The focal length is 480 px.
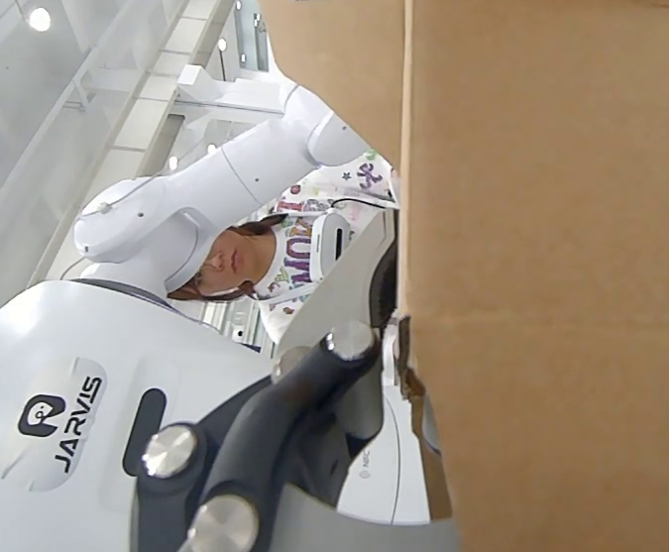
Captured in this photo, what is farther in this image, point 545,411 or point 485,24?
point 485,24

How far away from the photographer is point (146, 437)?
17.62 inches

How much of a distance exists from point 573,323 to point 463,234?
21 mm

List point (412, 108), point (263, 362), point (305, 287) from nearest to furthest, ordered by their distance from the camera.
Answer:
point (412, 108) < point (263, 362) < point (305, 287)

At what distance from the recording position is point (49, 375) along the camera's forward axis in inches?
17.22

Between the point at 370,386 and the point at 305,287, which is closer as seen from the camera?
the point at 370,386

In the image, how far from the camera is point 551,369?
62 millimetres

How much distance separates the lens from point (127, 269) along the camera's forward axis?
57.7 cm

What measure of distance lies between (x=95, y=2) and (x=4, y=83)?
1.52 m

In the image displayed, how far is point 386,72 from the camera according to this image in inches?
4.52

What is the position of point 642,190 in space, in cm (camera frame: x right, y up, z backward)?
(5.2, 1.4, -7.2)

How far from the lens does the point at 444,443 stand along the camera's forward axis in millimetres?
60

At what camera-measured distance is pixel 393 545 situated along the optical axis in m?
0.06

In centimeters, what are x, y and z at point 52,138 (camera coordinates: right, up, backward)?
(-297.6, 147.0, -532.2)

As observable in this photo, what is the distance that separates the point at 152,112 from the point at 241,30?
173.3cm

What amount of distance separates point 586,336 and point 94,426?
0.44m

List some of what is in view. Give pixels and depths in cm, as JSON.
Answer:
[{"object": "carton", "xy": [624, 298], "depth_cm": 6.4}]

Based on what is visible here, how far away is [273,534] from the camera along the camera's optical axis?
0.215ft
